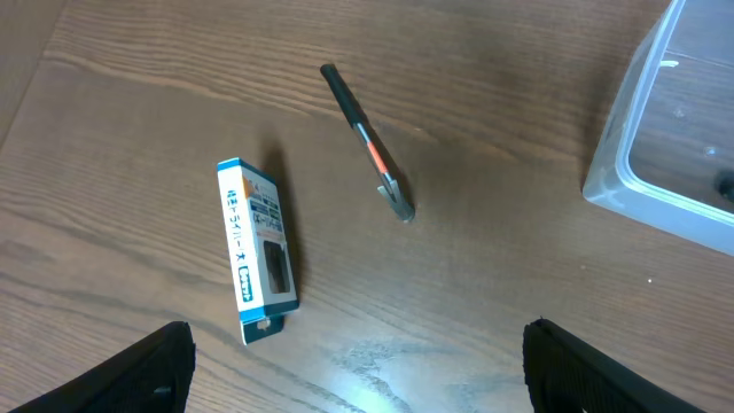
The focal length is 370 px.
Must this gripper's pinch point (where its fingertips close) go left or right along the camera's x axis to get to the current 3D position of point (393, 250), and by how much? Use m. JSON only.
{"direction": "right", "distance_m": 0.024}

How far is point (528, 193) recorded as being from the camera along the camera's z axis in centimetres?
34.3

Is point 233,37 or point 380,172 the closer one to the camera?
point 380,172

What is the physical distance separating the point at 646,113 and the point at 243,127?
396 millimetres

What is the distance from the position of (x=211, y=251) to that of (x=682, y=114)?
1.535 feet

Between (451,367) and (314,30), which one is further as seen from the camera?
(314,30)

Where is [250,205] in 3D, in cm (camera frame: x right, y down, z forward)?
(-9.8, -0.1, 30.6)

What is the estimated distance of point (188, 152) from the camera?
40.8 centimetres

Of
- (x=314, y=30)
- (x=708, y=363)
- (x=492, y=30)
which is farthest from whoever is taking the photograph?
(x=314, y=30)

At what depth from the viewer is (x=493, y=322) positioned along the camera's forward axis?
32.8cm

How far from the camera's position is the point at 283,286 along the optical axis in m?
0.331

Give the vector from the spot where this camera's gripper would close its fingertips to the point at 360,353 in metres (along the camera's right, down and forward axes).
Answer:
(-0.007, 0.101, 0.246)

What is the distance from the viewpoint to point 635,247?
1.049 ft

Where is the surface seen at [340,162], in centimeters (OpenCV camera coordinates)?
(-3.0, -4.5, 37.8)

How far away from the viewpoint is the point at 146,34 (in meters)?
0.449

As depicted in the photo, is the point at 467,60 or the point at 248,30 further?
the point at 248,30

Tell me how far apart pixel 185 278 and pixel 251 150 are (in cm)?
14.9

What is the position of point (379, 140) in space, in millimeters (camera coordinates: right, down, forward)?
(9, -67, 375)

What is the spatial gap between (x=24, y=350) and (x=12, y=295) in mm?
64

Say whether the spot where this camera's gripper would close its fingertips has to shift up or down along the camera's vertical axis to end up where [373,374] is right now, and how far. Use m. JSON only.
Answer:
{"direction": "down", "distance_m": 0.118}

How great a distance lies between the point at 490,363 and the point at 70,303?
1.433 ft

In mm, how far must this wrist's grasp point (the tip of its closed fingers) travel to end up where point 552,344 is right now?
44

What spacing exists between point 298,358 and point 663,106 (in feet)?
1.346

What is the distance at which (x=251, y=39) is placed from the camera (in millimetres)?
423

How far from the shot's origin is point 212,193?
1.294ft

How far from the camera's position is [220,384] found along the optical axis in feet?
1.171

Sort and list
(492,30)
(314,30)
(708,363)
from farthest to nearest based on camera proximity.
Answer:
1. (314,30)
2. (492,30)
3. (708,363)
